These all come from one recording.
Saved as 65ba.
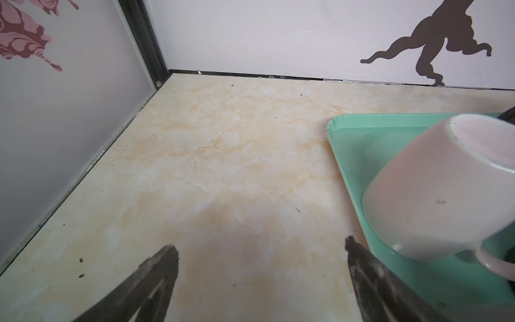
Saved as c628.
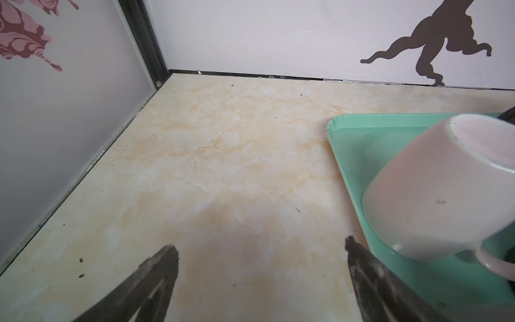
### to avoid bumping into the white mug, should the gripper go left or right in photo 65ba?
left

